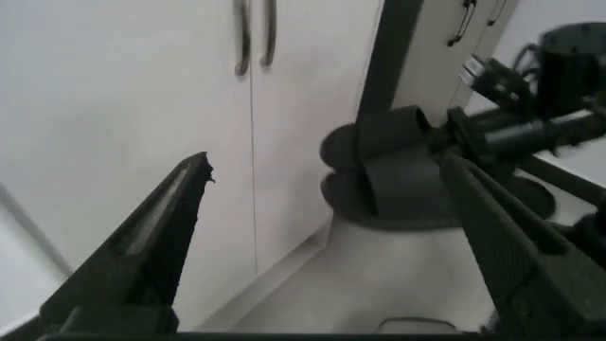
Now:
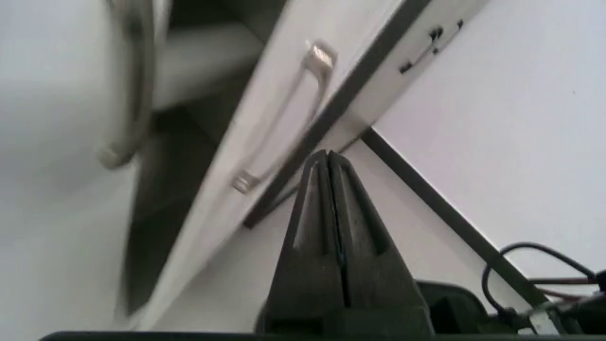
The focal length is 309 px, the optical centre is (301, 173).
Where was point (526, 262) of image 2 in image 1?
out of view
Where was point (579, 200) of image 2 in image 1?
out of view
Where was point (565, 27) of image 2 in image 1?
out of view
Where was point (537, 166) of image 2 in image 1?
out of view
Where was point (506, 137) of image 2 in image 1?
out of view
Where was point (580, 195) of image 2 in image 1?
out of view
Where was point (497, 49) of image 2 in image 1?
out of view
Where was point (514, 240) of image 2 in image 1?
out of view
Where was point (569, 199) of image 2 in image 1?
out of view
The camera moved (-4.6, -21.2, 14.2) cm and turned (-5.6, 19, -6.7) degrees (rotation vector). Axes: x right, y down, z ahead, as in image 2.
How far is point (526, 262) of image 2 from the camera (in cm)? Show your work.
In image 1: out of view, so can't triangulate
Estimated depth: about 106.2 cm
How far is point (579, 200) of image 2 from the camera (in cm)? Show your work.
In image 1: out of view, so can't triangulate
Estimated depth: about 99.8 cm
